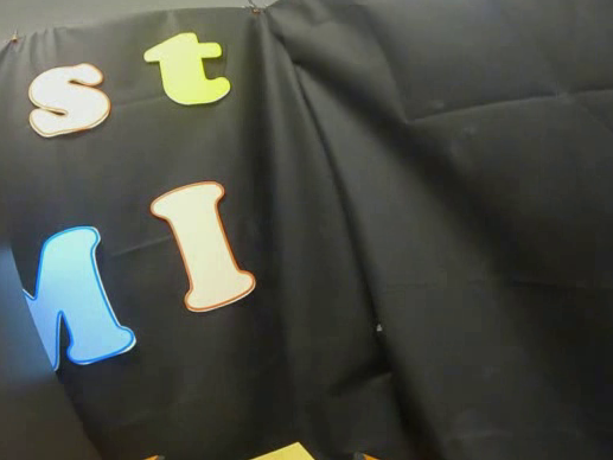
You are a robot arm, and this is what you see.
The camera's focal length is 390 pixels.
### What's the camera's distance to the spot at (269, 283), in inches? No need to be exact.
35 inches

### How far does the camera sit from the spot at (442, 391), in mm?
692 millimetres

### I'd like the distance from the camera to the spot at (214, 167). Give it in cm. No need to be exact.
88 centimetres

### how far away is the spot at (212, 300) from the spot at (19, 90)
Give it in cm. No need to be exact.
76 centimetres

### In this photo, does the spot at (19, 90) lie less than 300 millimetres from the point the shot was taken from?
no

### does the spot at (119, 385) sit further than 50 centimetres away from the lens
yes

